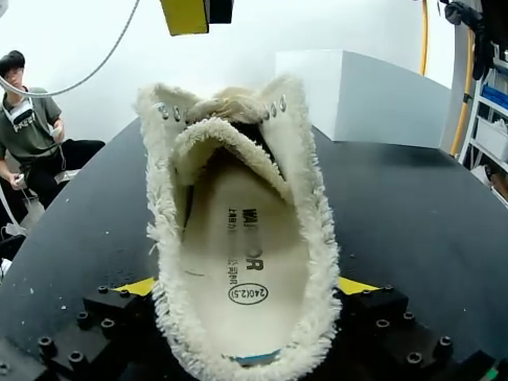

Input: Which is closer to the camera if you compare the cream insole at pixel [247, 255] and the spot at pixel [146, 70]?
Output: the cream insole at pixel [247, 255]
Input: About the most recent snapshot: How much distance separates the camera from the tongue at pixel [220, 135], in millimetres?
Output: 106 mm
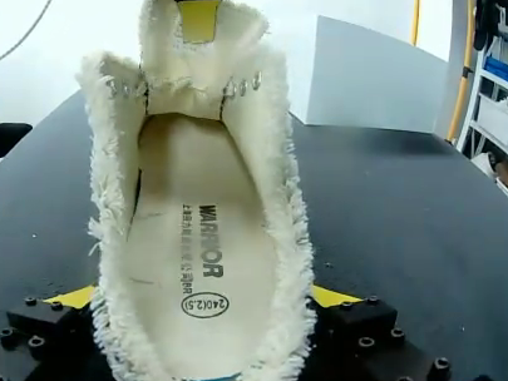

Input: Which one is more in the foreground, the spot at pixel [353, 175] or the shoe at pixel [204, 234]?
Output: the shoe at pixel [204, 234]
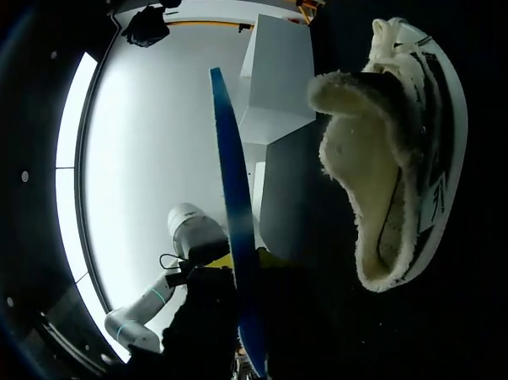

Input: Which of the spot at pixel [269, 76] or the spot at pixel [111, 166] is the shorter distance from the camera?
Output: the spot at pixel [269, 76]
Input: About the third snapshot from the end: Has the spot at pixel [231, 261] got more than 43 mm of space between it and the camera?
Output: yes
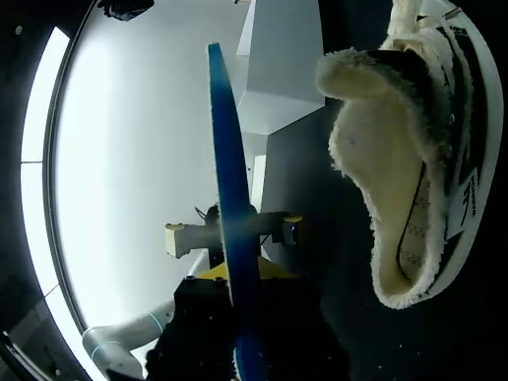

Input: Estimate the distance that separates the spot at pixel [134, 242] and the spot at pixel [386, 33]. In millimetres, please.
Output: 1745 mm
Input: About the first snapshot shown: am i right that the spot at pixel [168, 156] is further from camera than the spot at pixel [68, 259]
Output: no
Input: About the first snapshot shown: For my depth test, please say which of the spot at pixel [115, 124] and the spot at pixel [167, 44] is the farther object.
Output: the spot at pixel [115, 124]
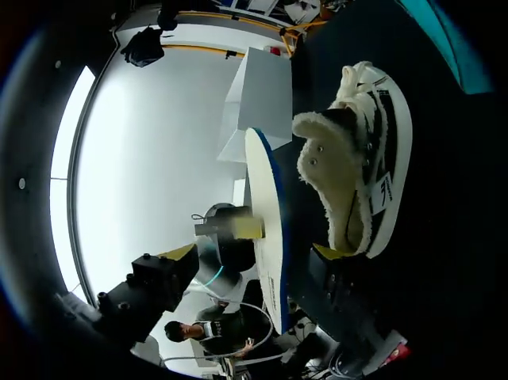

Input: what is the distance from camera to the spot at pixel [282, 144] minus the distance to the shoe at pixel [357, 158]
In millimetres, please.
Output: 318 mm
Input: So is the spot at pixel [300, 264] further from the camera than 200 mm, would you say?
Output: yes
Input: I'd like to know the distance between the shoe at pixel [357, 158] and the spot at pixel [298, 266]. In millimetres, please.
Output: 288 mm
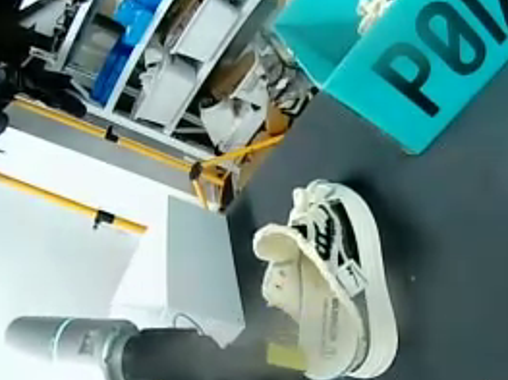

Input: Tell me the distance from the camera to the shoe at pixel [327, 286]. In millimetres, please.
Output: 423 mm
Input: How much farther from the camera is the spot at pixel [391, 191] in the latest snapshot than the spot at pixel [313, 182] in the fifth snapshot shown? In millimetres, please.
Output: 290 mm
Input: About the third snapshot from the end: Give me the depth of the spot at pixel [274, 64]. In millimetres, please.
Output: 299 mm
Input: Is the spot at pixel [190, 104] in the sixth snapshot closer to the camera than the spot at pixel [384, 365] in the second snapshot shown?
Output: no
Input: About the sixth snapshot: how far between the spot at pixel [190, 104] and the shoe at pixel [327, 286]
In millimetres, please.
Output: 2665 mm
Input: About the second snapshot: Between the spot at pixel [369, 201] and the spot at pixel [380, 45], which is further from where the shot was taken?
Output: the spot at pixel [380, 45]
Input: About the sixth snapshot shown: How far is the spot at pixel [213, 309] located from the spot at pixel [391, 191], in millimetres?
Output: 342 mm
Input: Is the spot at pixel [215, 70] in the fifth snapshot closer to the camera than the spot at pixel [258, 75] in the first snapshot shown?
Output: no
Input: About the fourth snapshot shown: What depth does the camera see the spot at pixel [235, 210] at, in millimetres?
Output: 75 mm
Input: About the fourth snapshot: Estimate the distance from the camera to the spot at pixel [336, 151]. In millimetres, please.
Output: 133 mm
